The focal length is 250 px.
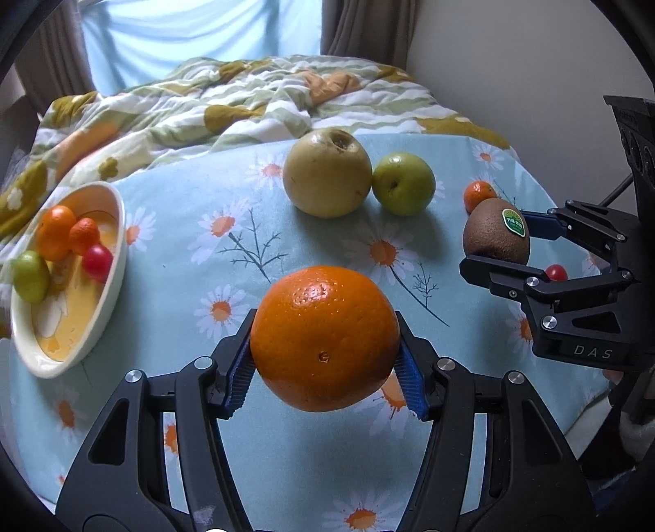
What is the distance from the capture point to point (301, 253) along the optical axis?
189 millimetres

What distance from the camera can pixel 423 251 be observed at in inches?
7.77

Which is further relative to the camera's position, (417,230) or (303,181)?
(417,230)

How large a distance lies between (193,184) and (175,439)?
8.78 inches

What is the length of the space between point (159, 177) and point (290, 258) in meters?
0.182

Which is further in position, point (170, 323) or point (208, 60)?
point (208, 60)

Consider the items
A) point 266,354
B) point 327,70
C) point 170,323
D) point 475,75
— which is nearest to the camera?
point 266,354

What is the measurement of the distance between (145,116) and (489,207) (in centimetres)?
90.2

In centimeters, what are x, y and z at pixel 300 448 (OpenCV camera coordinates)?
(-1.6, 12.1, 11.8)

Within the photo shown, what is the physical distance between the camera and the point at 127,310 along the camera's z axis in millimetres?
150

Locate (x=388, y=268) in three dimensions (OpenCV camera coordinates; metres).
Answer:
(0.047, 0.014, 0.187)

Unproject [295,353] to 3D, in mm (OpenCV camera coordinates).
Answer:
(-9, 32, 73)

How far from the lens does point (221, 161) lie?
0.781ft

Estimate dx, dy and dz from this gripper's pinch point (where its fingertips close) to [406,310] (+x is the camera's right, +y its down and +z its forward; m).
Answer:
(0.058, 0.008, 0.040)

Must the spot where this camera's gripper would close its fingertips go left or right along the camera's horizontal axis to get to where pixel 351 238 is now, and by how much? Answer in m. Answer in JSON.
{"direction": "right", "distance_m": 0.021}

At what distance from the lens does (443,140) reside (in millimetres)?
292

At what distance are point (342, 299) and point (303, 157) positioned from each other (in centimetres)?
11.9

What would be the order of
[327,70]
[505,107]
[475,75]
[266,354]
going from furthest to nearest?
[327,70]
[475,75]
[505,107]
[266,354]

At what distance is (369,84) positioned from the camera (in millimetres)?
736

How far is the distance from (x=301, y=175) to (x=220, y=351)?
0.128 m

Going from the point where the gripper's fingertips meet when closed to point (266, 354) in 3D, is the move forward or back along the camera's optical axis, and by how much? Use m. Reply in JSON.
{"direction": "back", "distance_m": 0.052}

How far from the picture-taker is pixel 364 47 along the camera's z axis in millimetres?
996

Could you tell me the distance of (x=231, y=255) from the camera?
183 mm

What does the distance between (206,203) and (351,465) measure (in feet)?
0.773

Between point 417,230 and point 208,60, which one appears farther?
point 208,60

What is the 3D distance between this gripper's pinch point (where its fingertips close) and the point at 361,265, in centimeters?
6.6

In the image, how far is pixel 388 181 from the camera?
0.186m
